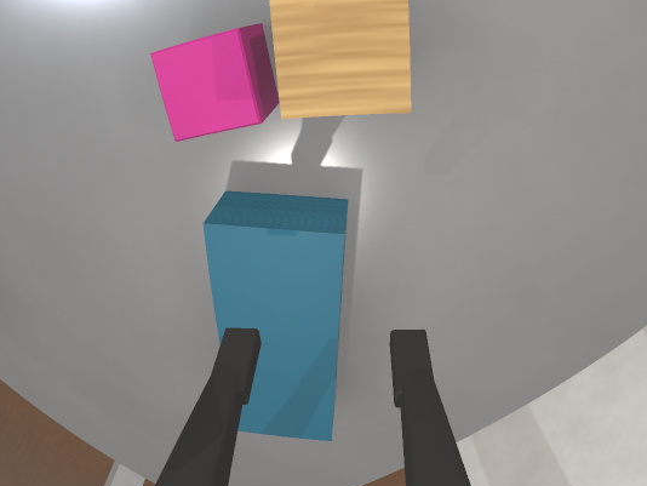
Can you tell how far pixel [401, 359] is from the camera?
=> about 0.117 metres
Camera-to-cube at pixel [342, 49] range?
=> about 0.114 metres
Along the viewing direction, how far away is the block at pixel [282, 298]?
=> about 0.171 metres
